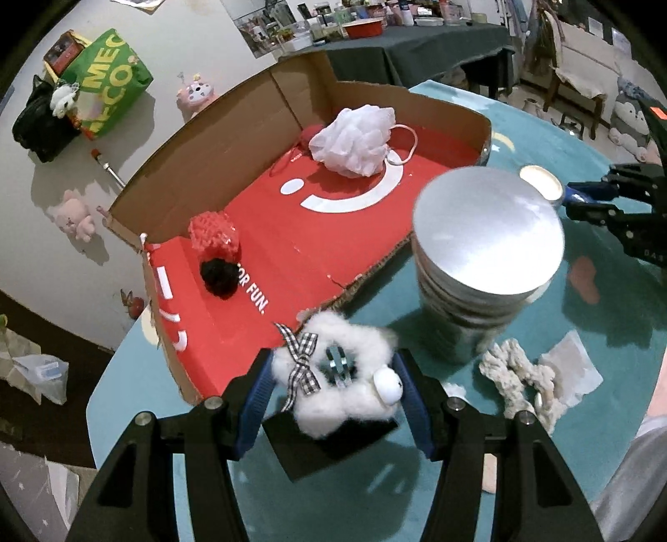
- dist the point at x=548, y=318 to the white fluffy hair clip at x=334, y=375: 180 mm.
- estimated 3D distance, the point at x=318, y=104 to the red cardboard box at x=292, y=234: 232 mm.
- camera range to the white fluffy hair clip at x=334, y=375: 107 mm.
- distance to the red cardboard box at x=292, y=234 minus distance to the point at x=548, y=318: 115 mm.
